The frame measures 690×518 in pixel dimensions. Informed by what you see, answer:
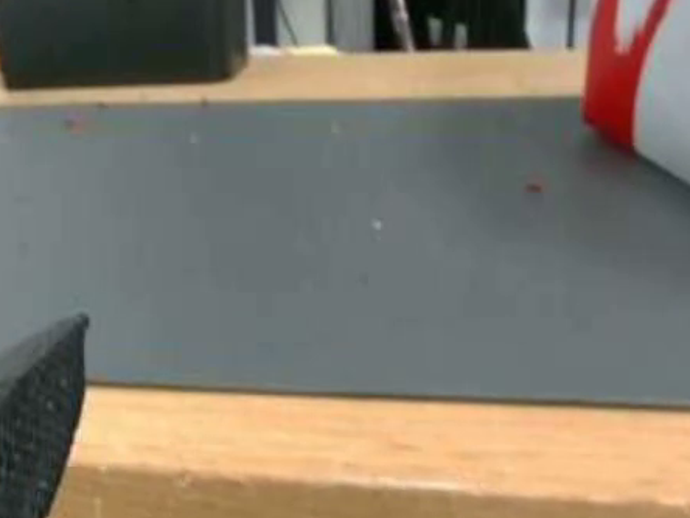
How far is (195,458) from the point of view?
0.684ft

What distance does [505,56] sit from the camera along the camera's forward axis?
0.794 m

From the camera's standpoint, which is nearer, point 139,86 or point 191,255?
point 191,255

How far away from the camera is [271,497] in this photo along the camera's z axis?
200 mm

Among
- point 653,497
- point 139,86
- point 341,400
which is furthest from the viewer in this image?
point 139,86

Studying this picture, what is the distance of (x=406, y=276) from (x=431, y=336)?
0.053 meters

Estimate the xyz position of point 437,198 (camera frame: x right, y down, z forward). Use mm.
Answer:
(48, -23, 399)

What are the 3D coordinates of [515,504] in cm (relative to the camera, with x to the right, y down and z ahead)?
(4.3, 4.7, 19.1)

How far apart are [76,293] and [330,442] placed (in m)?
0.151

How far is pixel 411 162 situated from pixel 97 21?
390 mm

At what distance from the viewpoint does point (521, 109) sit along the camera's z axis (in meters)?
0.572

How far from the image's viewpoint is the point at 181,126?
56.6 centimetres

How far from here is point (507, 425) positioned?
0.705 feet

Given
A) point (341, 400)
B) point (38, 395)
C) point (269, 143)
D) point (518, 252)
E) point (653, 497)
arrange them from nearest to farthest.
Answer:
point (38, 395) < point (653, 497) < point (341, 400) < point (518, 252) < point (269, 143)

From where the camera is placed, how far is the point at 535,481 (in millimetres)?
194

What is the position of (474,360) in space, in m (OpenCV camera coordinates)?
(0.042, 0.025, 0.247)

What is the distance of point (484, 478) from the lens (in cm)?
19.6

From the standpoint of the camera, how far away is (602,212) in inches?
14.26

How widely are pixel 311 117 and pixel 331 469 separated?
15.68 inches

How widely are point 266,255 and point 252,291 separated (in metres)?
0.036

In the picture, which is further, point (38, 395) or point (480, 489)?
point (480, 489)

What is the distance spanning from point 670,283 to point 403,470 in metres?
0.145

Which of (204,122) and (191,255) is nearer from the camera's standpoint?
(191,255)
